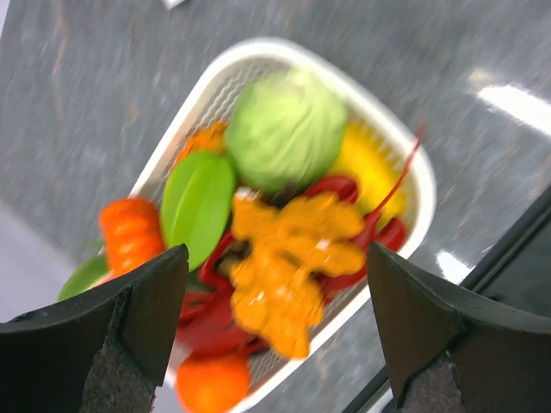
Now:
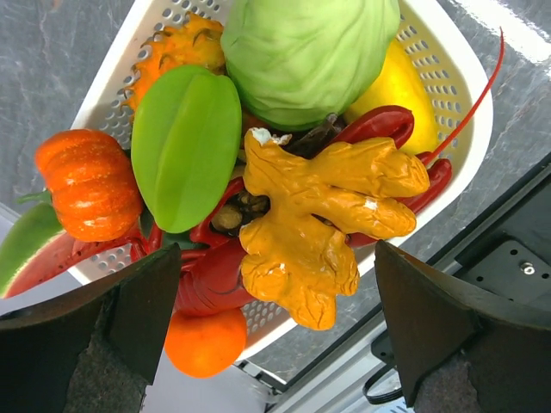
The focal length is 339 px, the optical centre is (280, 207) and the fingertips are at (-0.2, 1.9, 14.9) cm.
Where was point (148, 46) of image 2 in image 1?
[184, 143]
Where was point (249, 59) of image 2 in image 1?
[236, 145]
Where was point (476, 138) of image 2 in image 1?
[423, 202]
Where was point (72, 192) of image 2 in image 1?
[118, 240]
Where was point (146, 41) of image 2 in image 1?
[183, 139]
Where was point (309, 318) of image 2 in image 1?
[284, 344]
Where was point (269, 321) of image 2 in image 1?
[269, 372]
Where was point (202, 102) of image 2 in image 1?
[206, 173]
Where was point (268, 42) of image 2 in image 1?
[246, 134]
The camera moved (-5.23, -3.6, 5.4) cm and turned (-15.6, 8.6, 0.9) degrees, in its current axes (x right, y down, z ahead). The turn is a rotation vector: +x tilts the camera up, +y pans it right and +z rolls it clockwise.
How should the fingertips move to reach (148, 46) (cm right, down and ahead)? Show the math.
Match in image 1: (184, 143)
Lens distortion: small
Without the rotation = (184, 143) rotated by (15.6, -8.6, -0.9) degrees = (111, 34)
Parallax in x = 111 - 148 = -37 px
Pixels from centre = 111 - 280 = -169 px
Depth = (focal length · move right - pixels from centre · move ahead) / parallax = (339 · (-5.23) - (-169) · 5.4) / (-37) = (-1772.97 - (-912.6)) / (-37) = -860.37 / (-37) = 23.3 cm
Right of the camera ≈ -9.1 cm
Down from the camera ≈ -11.2 cm
Offset = (right, down, depth) - fingertips = (-9.1, -11.2, 23.3) - (-0.2, 1.9, 14.9) = (-8.9, -13.1, 8.4) cm
If I closed now, would that point be between the fingertips? no
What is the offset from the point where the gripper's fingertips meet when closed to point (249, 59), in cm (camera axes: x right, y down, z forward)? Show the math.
Match in image 1: (236, 145)
Lens distortion: small
Without the rotation = (236, 145) rotated by (15.6, -8.6, -0.9) degrees = (174, 39)
Parallax in x = 174 - 249 = -75 px
Pixels from centre = 174 - 280 = -106 px
Depth = (focal length · move right - pixels from centre · move ahead) / parallax = (339 · (-5.23) - (-106) · 5.4) / (-75) = (-1772.97 - (-572.4)) / (-75) = -1200.57 / (-75) = 16.0 cm
Right of the camera = (x - centre x) · depth / focal length = (249 - 280) · 16.0 / 339 = -1.5 cm
Down from the camera = (y - centre y) · depth / focal length = (59 - 207) · 16.0 / 339 = -7.0 cm
Offset = (right, down, depth) - fingertips = (-1.5, -7.0, 16.0) - (-0.2, 1.9, 14.9) = (-1.3, -8.9, 1.1) cm
If I closed now, would that point be between the fingertips? no
